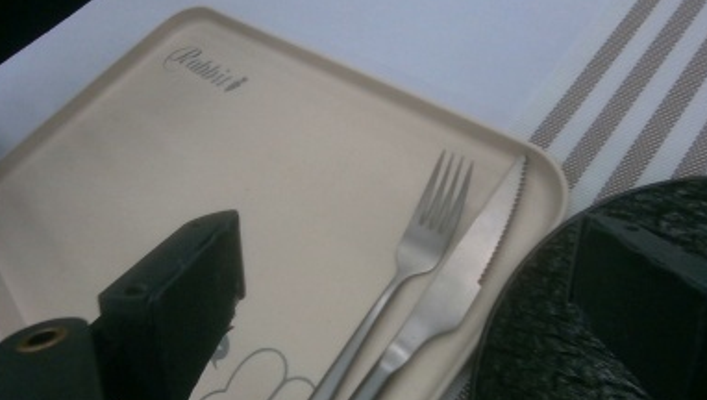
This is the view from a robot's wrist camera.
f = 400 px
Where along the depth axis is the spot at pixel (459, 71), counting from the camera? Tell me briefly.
10.3 inches from the camera.
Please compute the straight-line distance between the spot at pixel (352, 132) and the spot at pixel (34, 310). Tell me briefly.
Straight line: 9.1 inches.
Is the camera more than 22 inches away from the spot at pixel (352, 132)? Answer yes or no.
no
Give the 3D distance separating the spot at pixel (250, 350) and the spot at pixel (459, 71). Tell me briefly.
About 8.2 inches apart.
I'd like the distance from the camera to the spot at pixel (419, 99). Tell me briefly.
Roughly 9.8 inches.
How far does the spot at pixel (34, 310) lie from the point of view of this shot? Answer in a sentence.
That's 10.2 inches.
